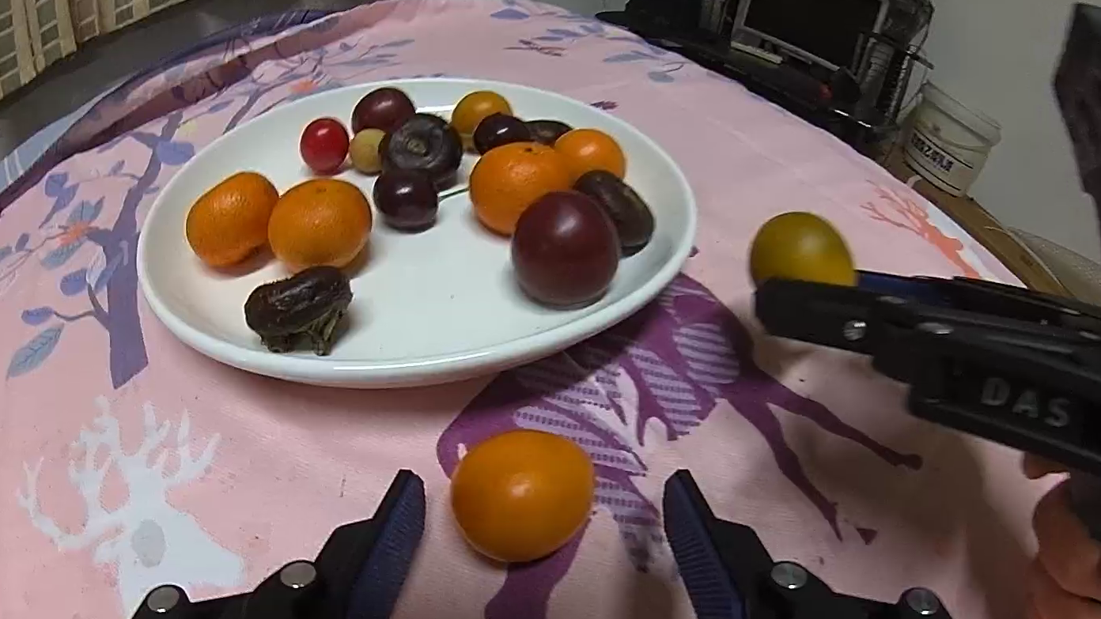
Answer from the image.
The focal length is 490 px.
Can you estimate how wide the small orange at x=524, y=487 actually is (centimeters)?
About 3.5 cm

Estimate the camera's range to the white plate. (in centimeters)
About 17.7 cm

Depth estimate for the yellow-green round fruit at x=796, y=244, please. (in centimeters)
About 13.5 cm

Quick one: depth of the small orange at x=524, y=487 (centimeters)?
About 11.2 cm

